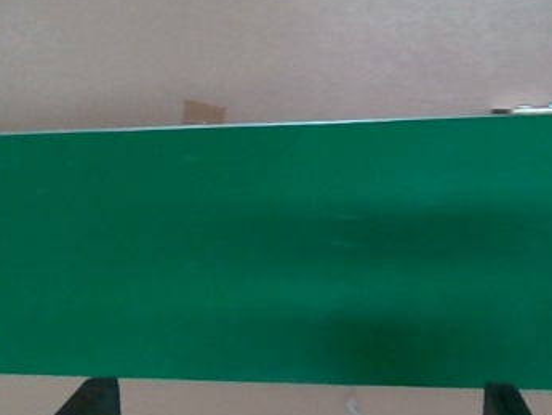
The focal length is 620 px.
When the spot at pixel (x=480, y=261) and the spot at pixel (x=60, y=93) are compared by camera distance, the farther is the spot at pixel (x=60, y=93).
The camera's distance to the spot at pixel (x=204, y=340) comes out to 36.7 centimetres.
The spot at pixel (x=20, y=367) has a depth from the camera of 40.1 centimetres.
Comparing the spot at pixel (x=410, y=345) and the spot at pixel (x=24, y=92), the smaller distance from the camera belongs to the spot at pixel (x=410, y=345).
